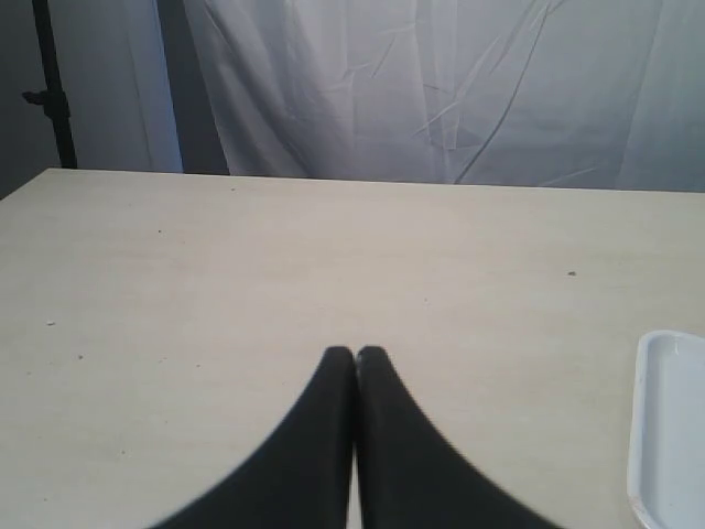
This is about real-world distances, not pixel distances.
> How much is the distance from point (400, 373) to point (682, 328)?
roughly 23.9 centimetres
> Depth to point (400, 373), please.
39.0 centimetres or so.
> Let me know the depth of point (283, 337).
I'd estimate 42.0 centimetres.
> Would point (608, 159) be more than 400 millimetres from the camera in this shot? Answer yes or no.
yes
